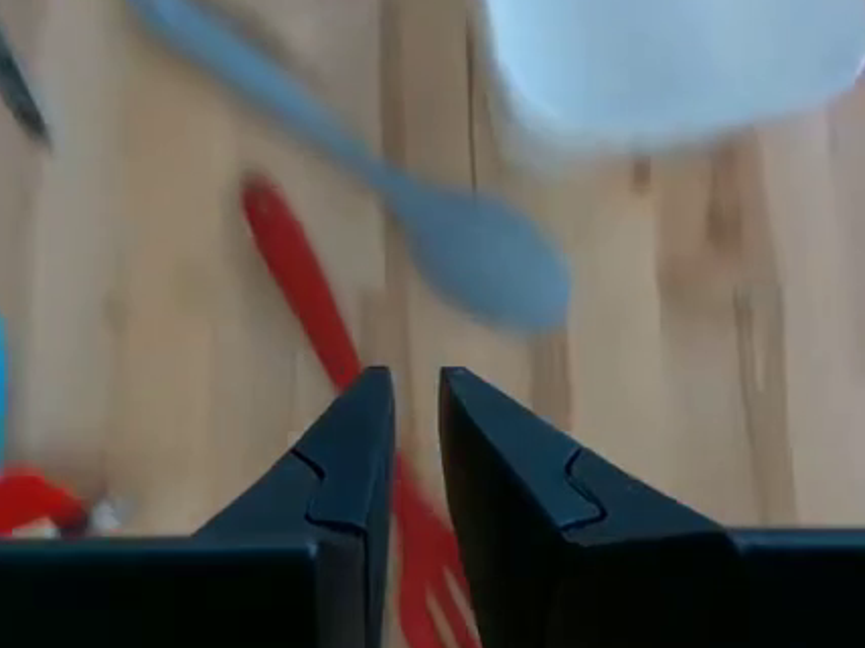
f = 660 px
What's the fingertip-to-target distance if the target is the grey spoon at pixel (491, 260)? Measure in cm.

22.0

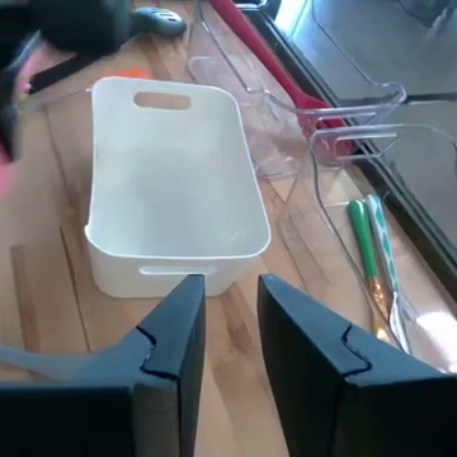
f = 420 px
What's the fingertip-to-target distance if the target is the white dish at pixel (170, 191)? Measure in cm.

31.9

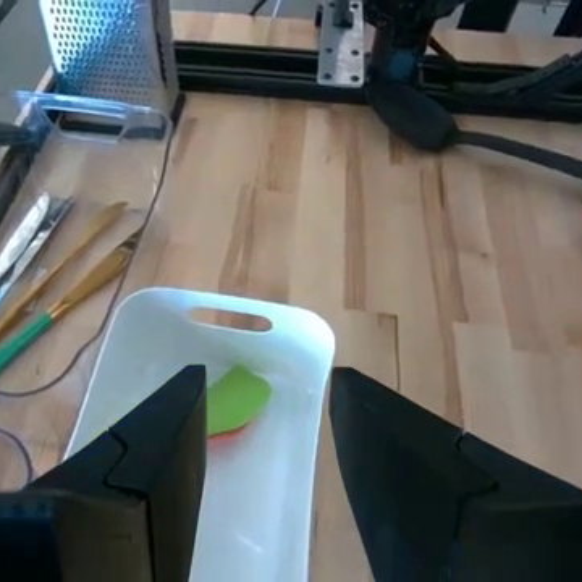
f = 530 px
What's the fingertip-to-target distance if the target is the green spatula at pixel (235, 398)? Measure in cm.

25.0

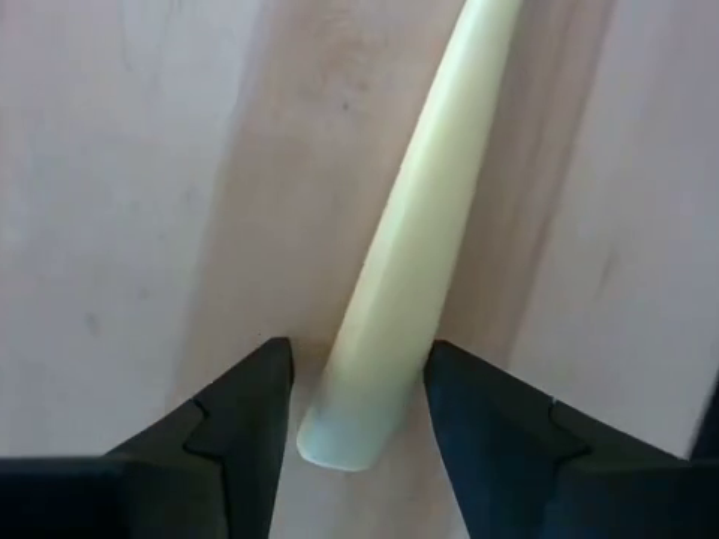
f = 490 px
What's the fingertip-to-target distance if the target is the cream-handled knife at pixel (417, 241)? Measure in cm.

3.0

